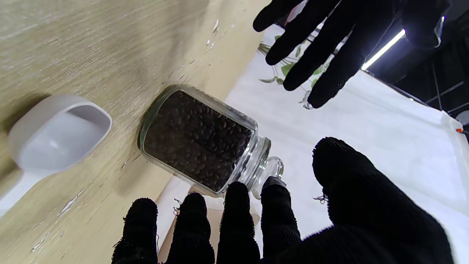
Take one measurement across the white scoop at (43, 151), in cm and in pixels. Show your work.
Real span ≈ 3.6 cm
Opposite edges: (20, 117), (58, 172)
Span in pixels = √((58 - 20)² + (172 - 117)²) = 67 px
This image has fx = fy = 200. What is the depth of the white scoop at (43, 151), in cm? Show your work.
Distance = focal length · real span / span in pixels = 200 · 3.6 / 67 = 10.7 cm
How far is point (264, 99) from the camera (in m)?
0.846
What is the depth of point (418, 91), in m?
3.180
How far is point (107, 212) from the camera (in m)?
0.269
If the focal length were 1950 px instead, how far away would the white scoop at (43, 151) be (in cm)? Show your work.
Distance = focal length · real span / span in pixels = 1950 · 3.6 / 67 = 104.8 cm
